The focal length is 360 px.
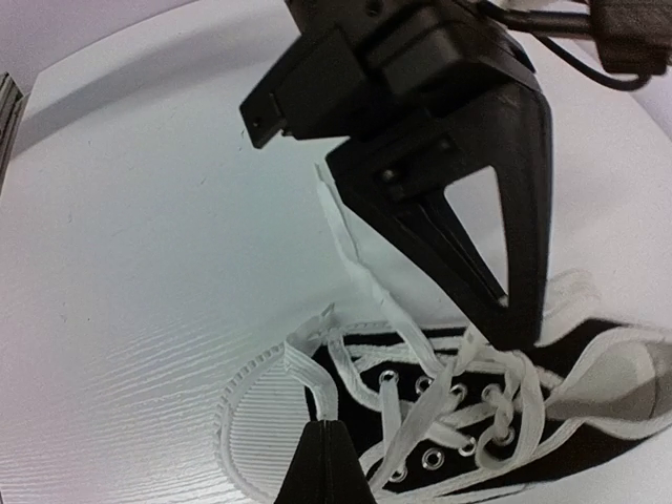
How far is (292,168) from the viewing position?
253mm

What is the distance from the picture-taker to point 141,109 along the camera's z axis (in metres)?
0.299

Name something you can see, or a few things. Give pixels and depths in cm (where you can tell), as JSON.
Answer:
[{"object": "laces", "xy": [392, 420]}, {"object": "table", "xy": [116, 369], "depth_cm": 19.3}]

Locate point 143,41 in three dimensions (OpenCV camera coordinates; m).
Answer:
(-0.237, -0.271, 0.366)

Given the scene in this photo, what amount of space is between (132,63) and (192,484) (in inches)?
16.70

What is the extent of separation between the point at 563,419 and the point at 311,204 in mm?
191

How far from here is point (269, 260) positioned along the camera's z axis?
22.1 cm

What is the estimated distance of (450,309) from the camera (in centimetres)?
20.1

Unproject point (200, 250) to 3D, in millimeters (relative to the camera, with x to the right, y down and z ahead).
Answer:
(-84, -2, 227)

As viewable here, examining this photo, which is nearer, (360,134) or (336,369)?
(360,134)

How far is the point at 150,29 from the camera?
1.246 ft

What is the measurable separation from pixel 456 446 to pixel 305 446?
0.076 m

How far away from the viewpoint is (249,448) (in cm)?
13.7

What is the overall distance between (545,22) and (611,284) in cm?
20.7

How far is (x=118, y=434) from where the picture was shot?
0.175m

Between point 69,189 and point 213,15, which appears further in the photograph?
point 213,15

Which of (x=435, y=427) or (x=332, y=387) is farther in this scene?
(x=332, y=387)

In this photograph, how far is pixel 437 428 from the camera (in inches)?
4.97
